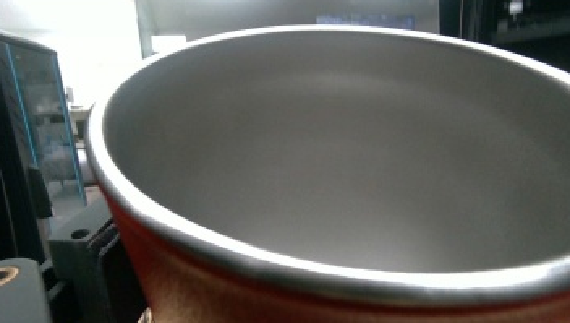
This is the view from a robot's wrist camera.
Question: depth from camera for the spot at pixel (170, 10)
Use feet.
Answer: 9.7 feet.

Question: Compare the depth of the spot at pixel (29, 90) and the spot at pixel (34, 30). Which is farther?
Answer: The spot at pixel (34, 30).

Question: does the camera sit more than 2 feet from the spot at pixel (49, 145)
(yes/no)
Answer: Yes.

Question: How far from the camera would you say the spot at pixel (85, 190) is in feet?
Answer: 5.8 feet.

Question: How much distance separates the camera from the spot at pixel (38, 182) in feet?
Answer: 4.0 feet.

Question: what is distance of the spot at pixel (20, 236) to the camera
Use feet.
Answer: 3.7 feet.

Question: How far are the spot at pixel (34, 30) and the spot at pixel (85, 190) from each other in feet?
Answer: 5.3 feet.

